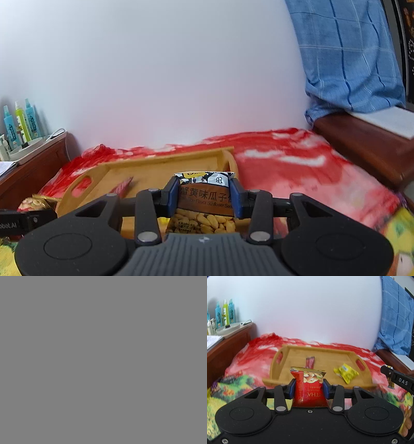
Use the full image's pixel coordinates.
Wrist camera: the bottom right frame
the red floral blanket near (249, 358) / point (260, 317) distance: 35.2 centimeters
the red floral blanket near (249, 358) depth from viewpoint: 39.1 centimeters
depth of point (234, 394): 21.7 centimeters
